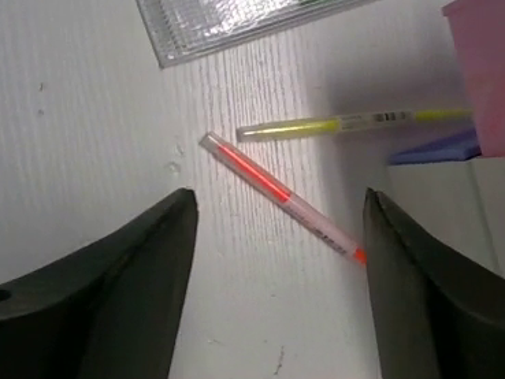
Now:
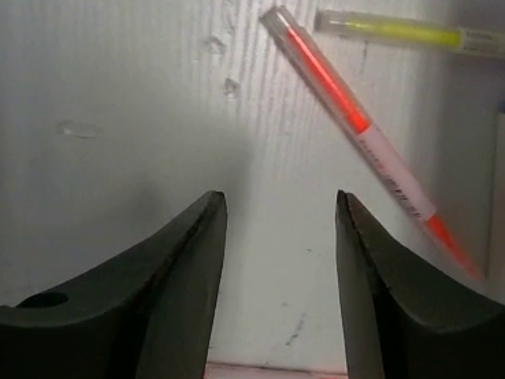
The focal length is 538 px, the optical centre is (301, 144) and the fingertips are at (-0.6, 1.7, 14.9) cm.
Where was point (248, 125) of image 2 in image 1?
[207, 215]
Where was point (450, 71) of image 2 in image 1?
[342, 147]
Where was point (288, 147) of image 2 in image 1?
[239, 224]
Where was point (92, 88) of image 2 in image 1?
[98, 214]
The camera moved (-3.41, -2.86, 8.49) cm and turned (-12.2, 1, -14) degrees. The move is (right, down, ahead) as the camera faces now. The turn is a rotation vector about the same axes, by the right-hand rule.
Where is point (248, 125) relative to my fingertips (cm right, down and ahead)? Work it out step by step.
In image 1: (207, 215)
Lens distortion: small
Corrected for the turn = (207, 215) rotated by (12.2, -1, 14) degrees = (197, 75)
Disparity in x = 197 - 248 = -51 px
Pixels from centre = 197 - 301 = -104 px
Depth = (focal length * move right - pixels from centre * move ahead) / disparity = (538 * (-3.41) - (-104) * 8.49) / (-51) = (-1834.58 - (-882.96)) / (-51) = -951.62 / (-51) = 18.7 cm
Right of the camera = (x - centre x) * depth / focal length = (248 - 301) * 18.7 / 538 = -1.8 cm
Down from the camera = (y - centre y) * depth / focal length = (125 - 144) * 18.7 / 538 = -0.7 cm
From the fingertips = (right, down, depth) - fingertips = (-1.8, -0.7, 18.7) - (-0.6, 1.7, 14.9) = (-1.2, -2.4, 3.8) cm
Between the fingers? no
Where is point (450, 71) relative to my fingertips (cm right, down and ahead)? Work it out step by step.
In image 1: (342, 147)
Lens distortion: small
Corrected for the turn = (342, 147) rotated by (12.2, -1, 14) degrees = (346, 41)
Disparity in x = 346 - 450 = -104 px
Pixels from centre = 346 - 301 = 45 px
Depth = (focal length * move right - pixels from centre * move ahead) / disparity = (538 * (-3.41) - 45 * 8.49) / (-104) = (-1834.58 - 382.05) / (-104) = -2216.63 / (-104) = 21.3 cm
Right of the camera = (x - centre x) * depth / focal length = (450 - 301) * 21.3 / 538 = 5.9 cm
Down from the camera = (y - centre y) * depth / focal length = (71 - 144) * 21.3 / 538 = -2.9 cm
From the fingertips = (right, down, depth) - fingertips = (5.9, -2.9, 21.3) - (-0.6, 1.7, 14.9) = (6.5, -4.6, 6.4) cm
Between the fingers? no
